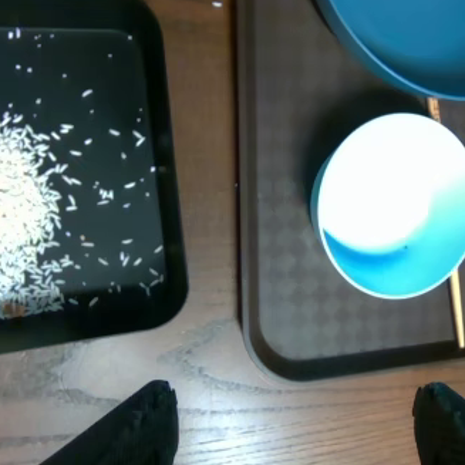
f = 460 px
To get the black tray at x=90, y=17 out of the picture by the shortest sideways route, do I slide it right or left?
left
What sign is the thin wooden chopstick at x=454, y=299's horizontal offset from centre if leftward counts as positive, positive or negative?
negative
